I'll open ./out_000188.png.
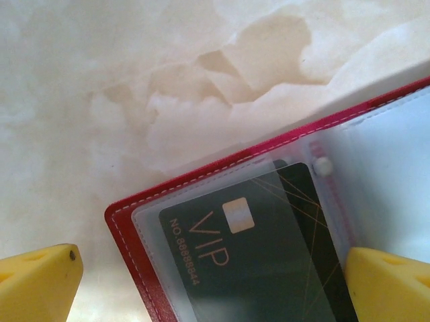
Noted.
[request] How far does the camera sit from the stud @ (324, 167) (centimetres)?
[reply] Roughly 9.0 centimetres.
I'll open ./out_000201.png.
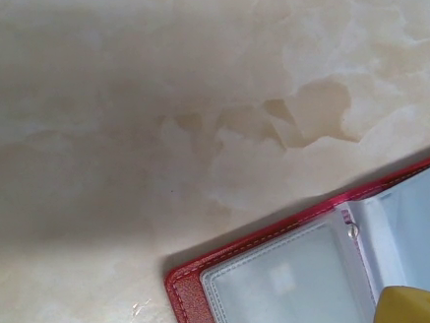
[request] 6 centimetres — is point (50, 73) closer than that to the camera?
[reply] No.
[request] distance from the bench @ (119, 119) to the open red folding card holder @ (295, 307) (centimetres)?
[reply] Roughly 10.1 centimetres.
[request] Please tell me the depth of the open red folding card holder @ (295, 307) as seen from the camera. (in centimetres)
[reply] Roughly 15.7 centimetres.
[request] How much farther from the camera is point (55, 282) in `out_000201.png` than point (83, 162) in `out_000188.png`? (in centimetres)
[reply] 3.1 centimetres.
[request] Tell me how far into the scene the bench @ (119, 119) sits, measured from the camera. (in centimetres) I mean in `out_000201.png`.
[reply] Roughly 13.8 centimetres.
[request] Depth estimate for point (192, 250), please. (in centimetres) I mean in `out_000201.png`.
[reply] Roughly 14.7 centimetres.
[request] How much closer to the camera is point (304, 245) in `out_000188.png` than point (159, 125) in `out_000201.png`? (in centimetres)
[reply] 5.2 centimetres.
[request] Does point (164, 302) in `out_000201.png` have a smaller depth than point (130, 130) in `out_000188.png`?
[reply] No.
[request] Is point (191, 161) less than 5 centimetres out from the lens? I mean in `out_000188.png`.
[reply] No.
